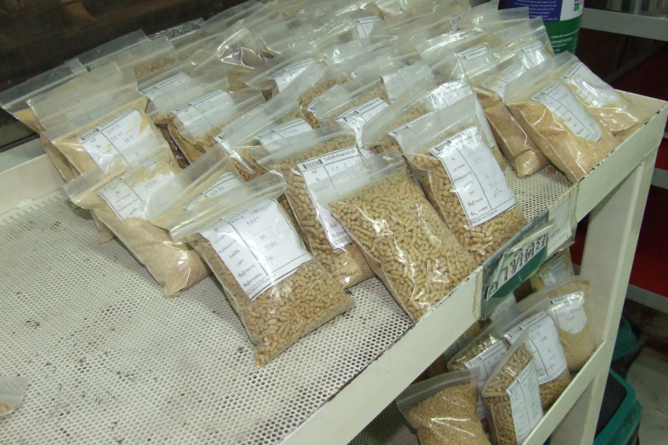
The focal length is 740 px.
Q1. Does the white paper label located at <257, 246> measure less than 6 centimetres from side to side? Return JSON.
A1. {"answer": false}

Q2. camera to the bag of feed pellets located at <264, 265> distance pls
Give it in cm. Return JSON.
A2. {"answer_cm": 90}

